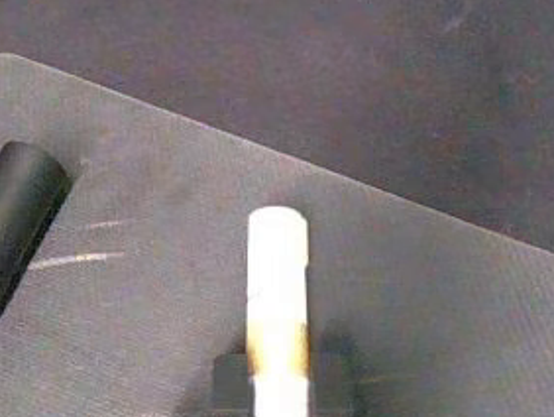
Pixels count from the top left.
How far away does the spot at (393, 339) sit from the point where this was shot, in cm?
19.9 cm
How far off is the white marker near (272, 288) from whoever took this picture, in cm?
19.1 cm
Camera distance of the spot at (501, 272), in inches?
8.2 in
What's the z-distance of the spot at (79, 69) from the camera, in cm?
23.6 cm
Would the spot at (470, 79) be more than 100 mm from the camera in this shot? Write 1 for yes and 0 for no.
1
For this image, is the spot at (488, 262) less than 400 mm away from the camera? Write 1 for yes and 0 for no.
1
